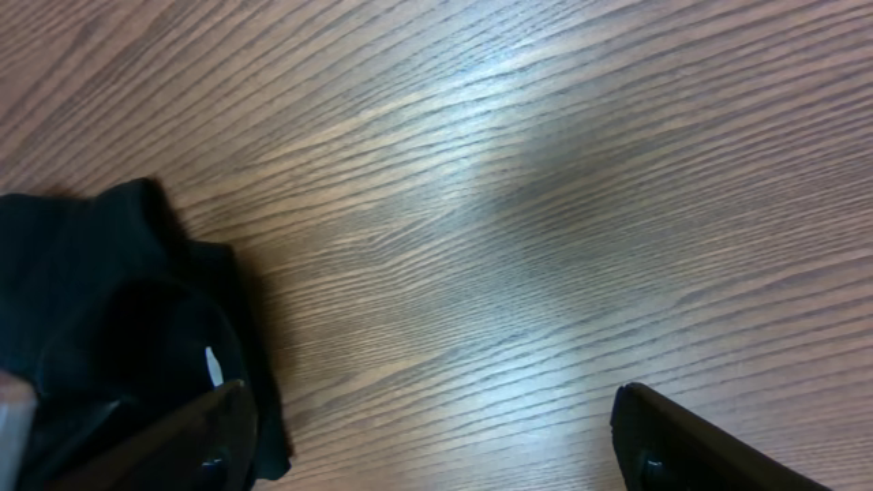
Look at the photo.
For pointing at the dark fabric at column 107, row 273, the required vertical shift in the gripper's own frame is down.
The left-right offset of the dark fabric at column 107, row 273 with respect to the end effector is 0.235 m to the left.
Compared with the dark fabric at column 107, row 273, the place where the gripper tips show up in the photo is lower.
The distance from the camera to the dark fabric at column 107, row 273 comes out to 0.315 m.
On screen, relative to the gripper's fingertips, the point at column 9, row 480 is lower.
